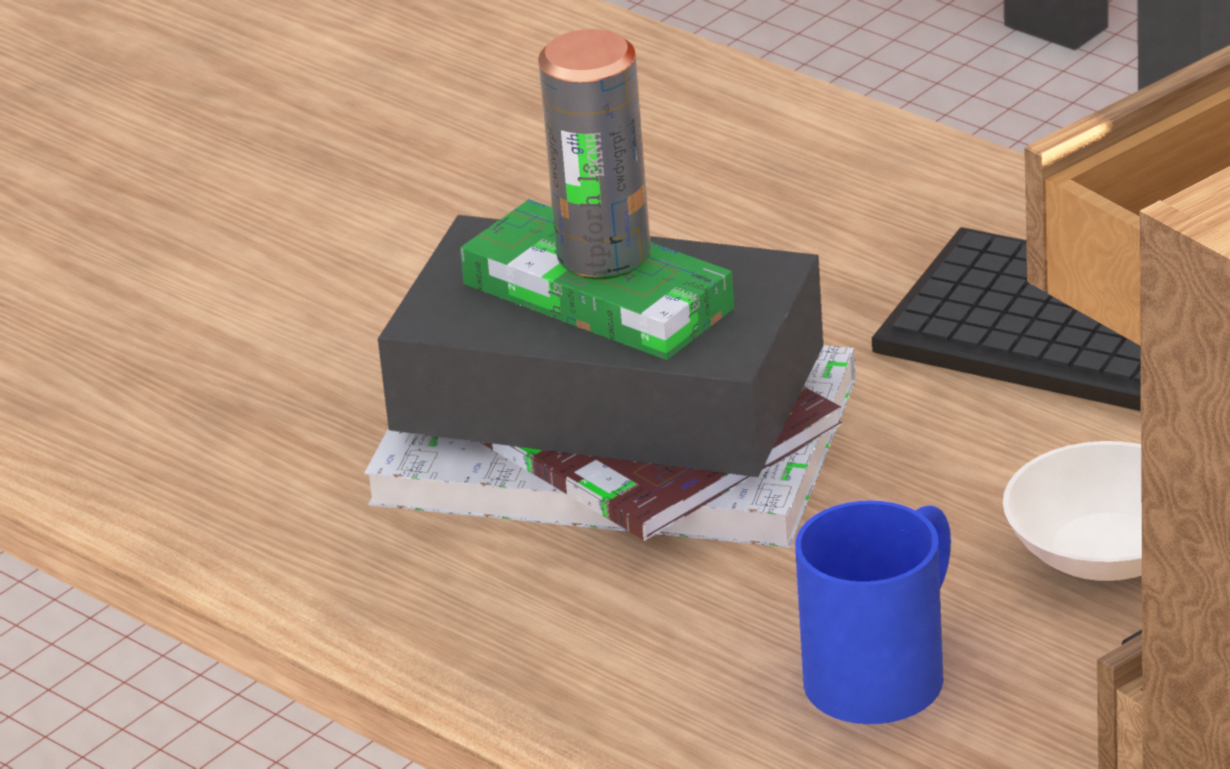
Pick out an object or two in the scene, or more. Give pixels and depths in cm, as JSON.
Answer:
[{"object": "box", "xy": [599, 382], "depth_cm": 241.5}, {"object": "can", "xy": [595, 153], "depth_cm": 238.1}]

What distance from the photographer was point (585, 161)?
2.384 metres

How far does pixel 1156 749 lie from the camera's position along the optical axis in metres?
2.127

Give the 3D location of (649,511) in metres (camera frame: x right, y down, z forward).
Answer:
(0.019, 0.070, 2.399)

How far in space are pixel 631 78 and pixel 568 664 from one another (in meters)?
0.319

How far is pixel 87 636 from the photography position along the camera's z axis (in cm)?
384.3

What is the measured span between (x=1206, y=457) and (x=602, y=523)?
52.9 cm

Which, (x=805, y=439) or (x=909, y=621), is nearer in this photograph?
(x=909, y=621)

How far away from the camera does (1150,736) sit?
6.977 ft

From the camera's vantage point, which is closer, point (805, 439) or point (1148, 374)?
point (1148, 374)

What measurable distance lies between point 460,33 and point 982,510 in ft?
2.159

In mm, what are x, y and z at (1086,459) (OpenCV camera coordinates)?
(261, 42, 2424)

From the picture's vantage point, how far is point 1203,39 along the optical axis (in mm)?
3773

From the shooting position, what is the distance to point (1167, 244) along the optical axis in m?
1.958

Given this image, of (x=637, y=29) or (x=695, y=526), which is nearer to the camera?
(x=695, y=526)

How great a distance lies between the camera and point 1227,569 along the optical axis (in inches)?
79.55

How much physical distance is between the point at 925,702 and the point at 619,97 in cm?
36.8

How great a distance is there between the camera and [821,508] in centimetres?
244.9
